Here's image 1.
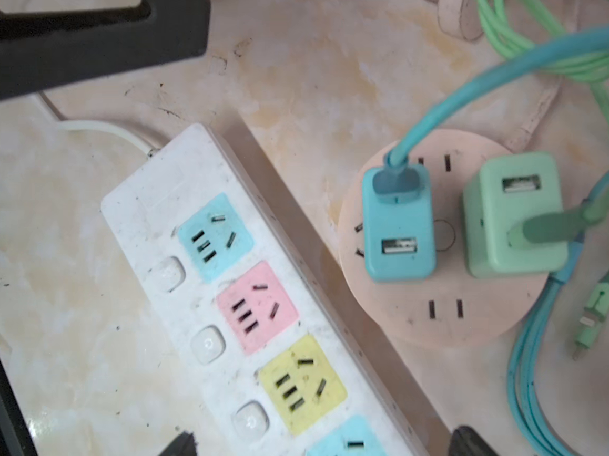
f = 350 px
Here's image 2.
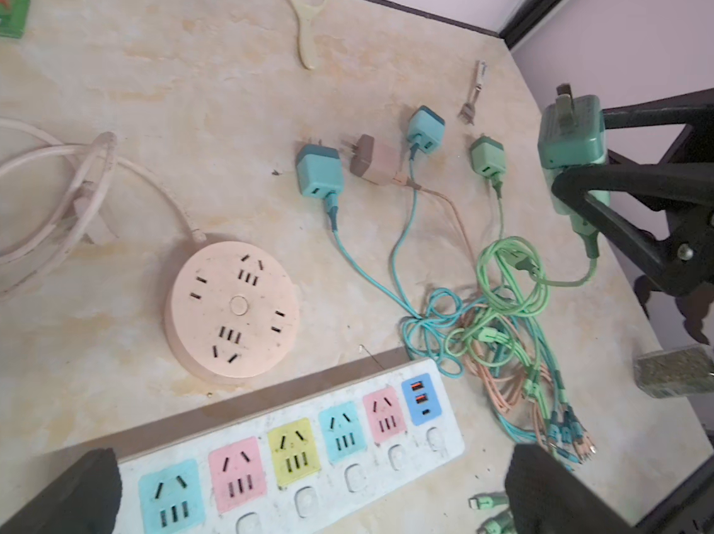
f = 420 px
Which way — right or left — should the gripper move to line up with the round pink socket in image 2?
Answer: left
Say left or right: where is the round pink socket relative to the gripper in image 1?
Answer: right
